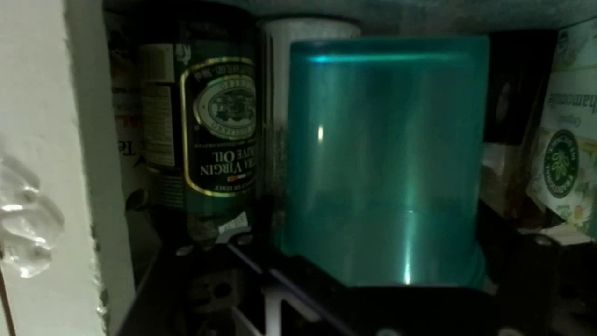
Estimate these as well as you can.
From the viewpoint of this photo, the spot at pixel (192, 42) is 0.17 metres away.
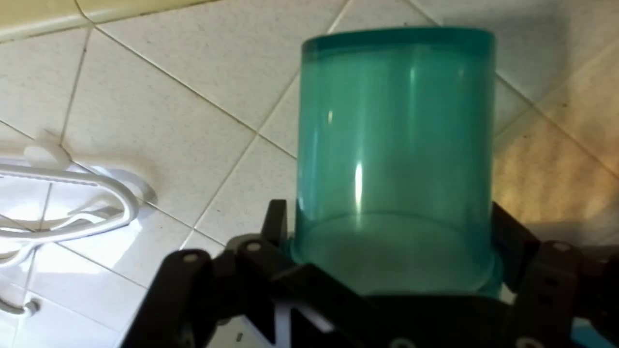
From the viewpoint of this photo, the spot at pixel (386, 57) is 0.13 metres away.
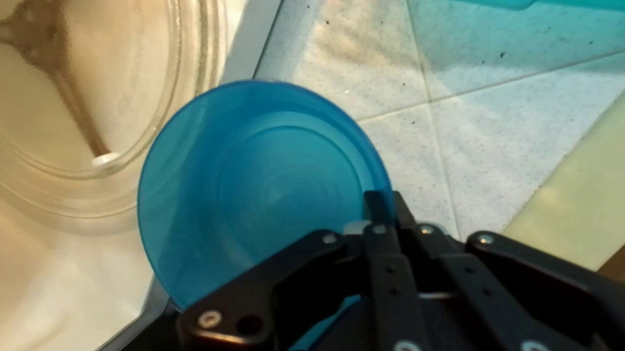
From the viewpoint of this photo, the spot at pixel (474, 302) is 0.08 metres away.
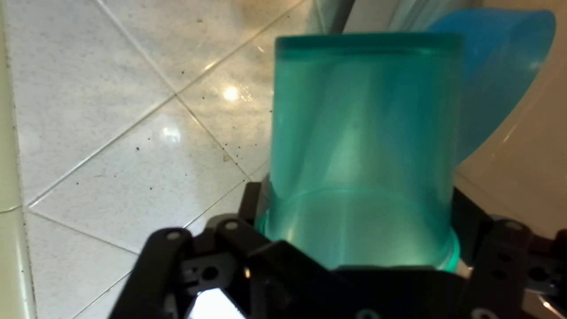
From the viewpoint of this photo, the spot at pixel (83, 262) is 0.24 metres away.
